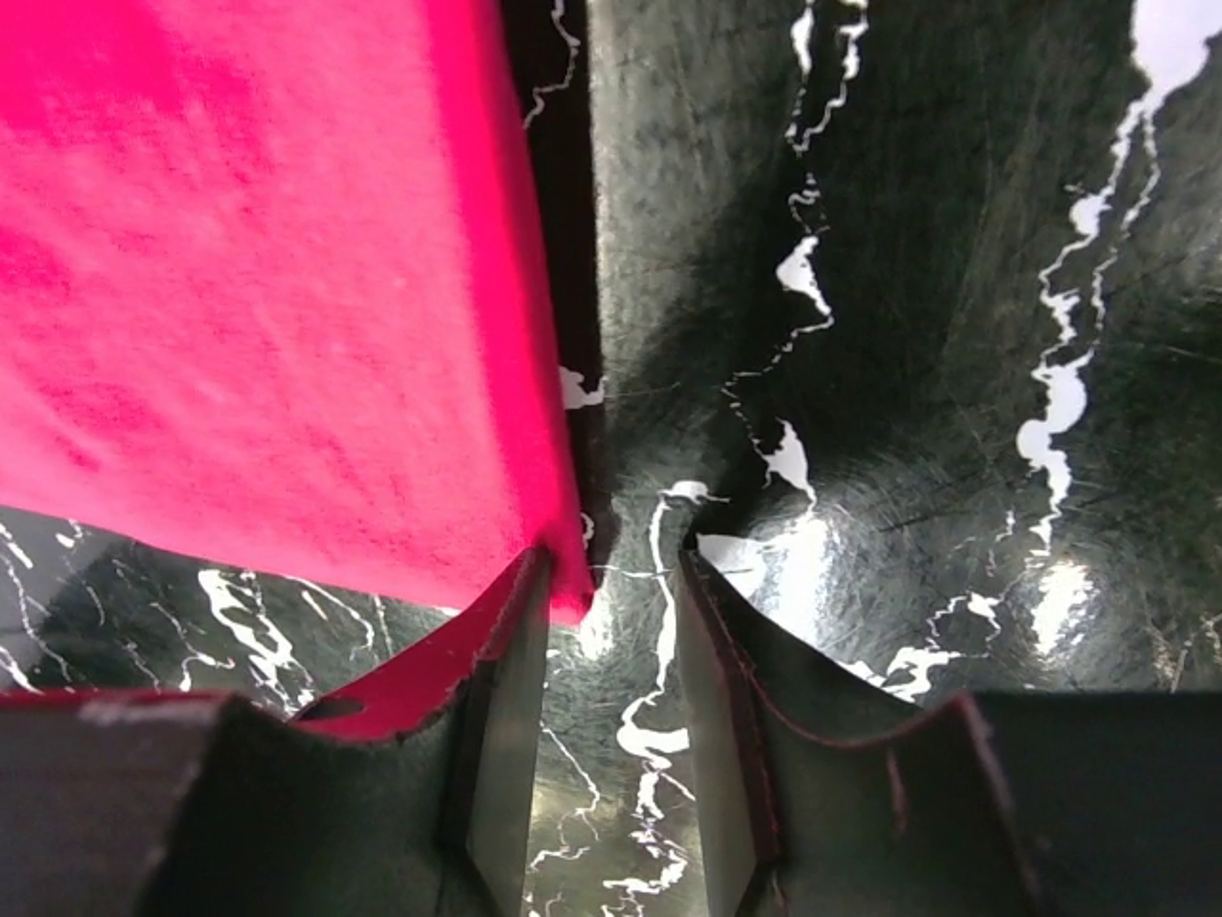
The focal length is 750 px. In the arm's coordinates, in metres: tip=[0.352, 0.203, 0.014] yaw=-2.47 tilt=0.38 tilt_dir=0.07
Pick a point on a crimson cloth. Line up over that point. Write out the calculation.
Crimson cloth: at (277, 348)
Going straight down, the gripper lands at: (617, 547)
Offset right in the image: about -0.060 m
Offset up in the image: about 0.042 m
Image right, in the arm's axes = (cos(yaw), sin(yaw)) = (cos(-2.47), sin(-2.47)) = (-0.783, -0.622)
Image up, in the arm's axes = (-sin(yaw), cos(yaw)) = (0.622, -0.783)
Move = offset right * image right + offset up * image up = -0.060 * (-0.783, -0.622) + 0.042 * (0.622, -0.783) = (0.073, 0.004) m
Target = tip + move = (0.352, 0.203) + (0.073, 0.004) = (0.425, 0.207) m
Distance to move = sqrt(0.073^2 + 0.004^2) = 0.073 m
Lined up before moving (within 0.02 m)? 0.073 >= 0.02, so no
